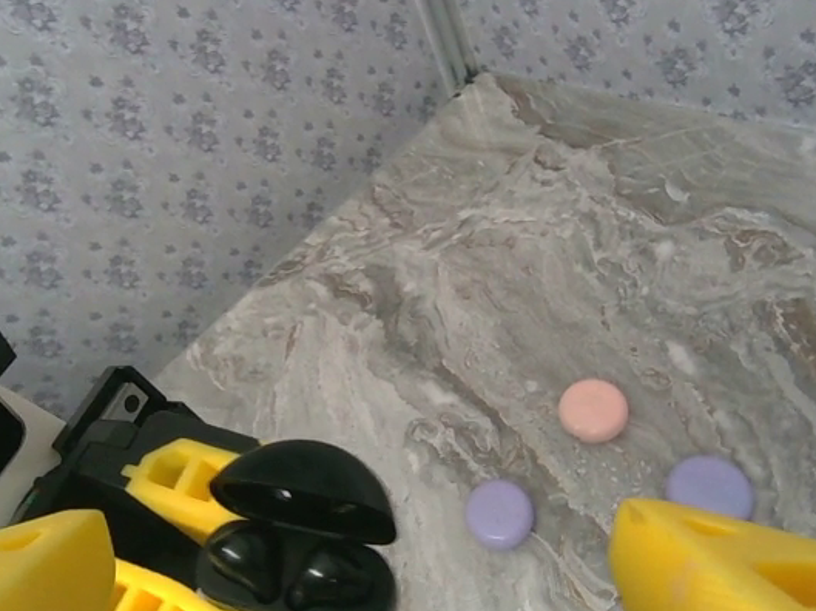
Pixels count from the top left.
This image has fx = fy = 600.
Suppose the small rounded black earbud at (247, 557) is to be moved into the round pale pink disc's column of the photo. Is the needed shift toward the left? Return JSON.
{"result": "no"}
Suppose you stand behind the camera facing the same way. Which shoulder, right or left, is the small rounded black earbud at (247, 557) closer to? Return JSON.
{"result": "left"}
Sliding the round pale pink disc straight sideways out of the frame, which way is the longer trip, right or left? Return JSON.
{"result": "left"}
